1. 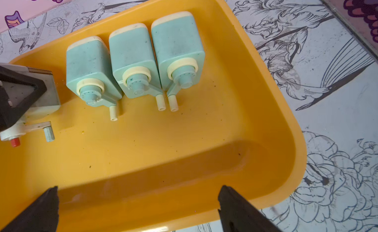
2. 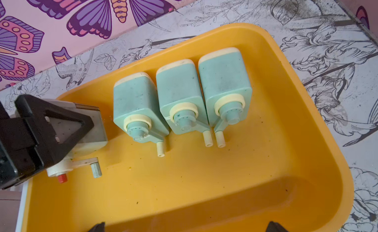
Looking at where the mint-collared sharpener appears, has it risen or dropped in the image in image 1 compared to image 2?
Risen.

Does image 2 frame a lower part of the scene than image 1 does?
No.

